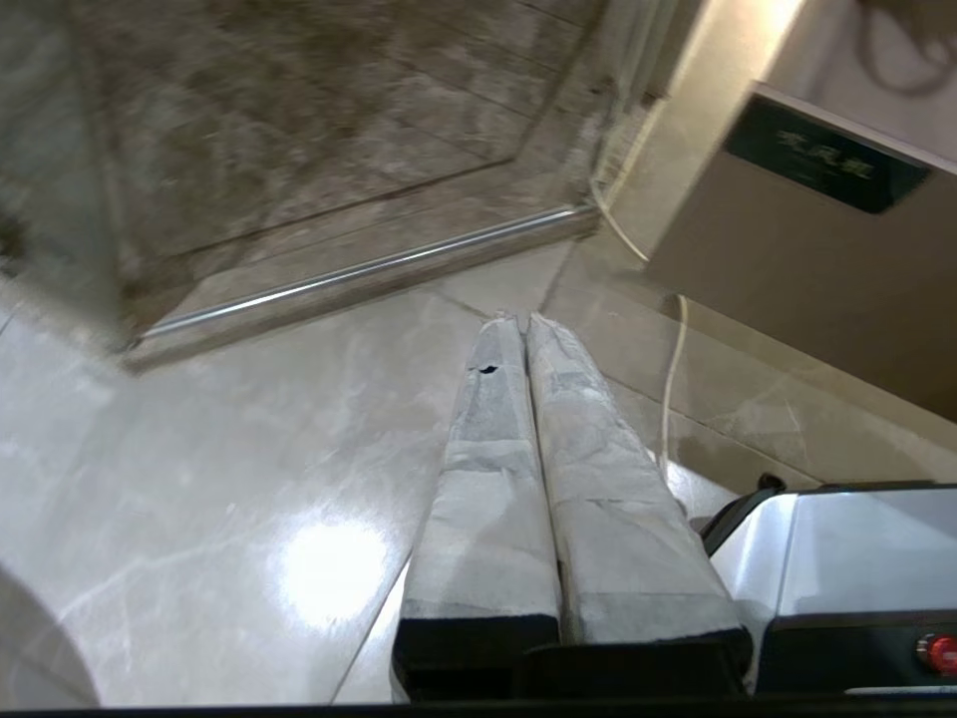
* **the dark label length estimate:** 3.8 inches
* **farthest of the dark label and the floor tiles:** the floor tiles
